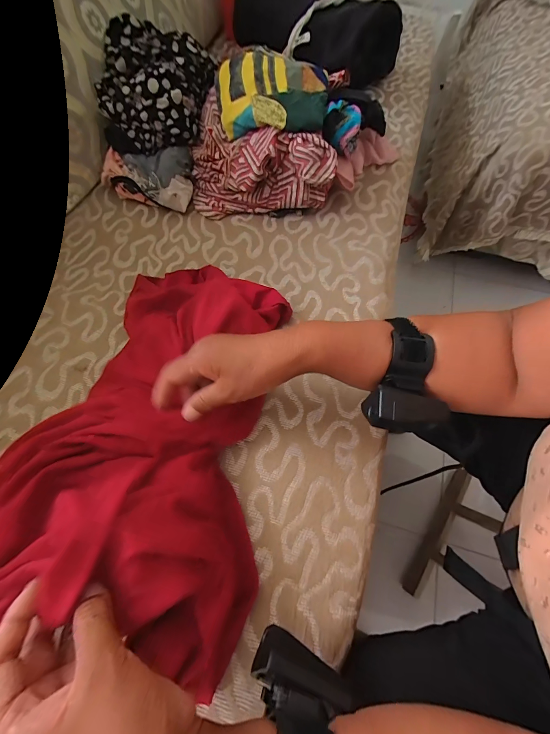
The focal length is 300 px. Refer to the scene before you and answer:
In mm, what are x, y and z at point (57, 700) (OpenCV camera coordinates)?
(-119, 182, 162)

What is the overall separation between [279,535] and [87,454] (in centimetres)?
19.5

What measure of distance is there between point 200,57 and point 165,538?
2.225 feet

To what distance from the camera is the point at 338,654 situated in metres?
0.27

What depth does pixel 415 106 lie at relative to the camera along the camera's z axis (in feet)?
1.93

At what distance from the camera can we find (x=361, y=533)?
314mm

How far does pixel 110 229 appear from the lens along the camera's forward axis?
0.50 m

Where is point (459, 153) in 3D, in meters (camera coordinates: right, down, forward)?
(0.449, -0.517, 0.734)

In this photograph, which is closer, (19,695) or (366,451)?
(19,695)

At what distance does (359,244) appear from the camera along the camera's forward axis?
0.47 meters

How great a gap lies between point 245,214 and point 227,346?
1.074ft

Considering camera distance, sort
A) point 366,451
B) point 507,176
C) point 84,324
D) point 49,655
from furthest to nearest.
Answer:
point 507,176, point 84,324, point 366,451, point 49,655

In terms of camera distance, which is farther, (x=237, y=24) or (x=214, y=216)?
(x=237, y=24)

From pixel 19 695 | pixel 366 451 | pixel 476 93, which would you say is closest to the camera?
pixel 19 695

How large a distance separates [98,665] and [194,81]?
27.62 inches

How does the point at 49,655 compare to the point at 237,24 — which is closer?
the point at 49,655

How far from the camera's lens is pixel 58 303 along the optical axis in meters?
0.43

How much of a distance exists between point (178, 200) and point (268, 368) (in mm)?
387

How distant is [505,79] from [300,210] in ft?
1.98

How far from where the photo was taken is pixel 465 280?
0.89 m

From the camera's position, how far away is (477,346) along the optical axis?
0.860 ft

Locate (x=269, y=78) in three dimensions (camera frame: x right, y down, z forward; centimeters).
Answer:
(-0.7, -39.7, 41.3)

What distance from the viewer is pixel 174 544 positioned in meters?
0.23
